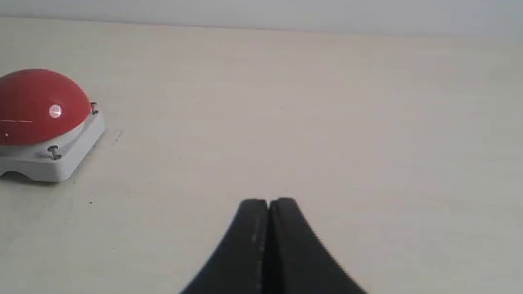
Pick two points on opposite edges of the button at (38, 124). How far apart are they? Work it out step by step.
Actual size ≈ 9.4 cm
Edges: (33, 180), (43, 69)
Apparent size = √((43 - 33)² + (180 - 69)²) = 111 px
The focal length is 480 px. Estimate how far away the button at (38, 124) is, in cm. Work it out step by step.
Distance from the camera = focal length · actual size / apparent size = 480 · 9.4 / 111 = 40.6 cm
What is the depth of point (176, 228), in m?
0.36
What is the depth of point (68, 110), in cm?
39.9
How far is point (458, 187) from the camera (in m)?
0.41
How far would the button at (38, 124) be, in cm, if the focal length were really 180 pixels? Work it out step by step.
Distance from the camera = focal length · actual size / apparent size = 180 · 9.4 / 111 = 15.2 cm
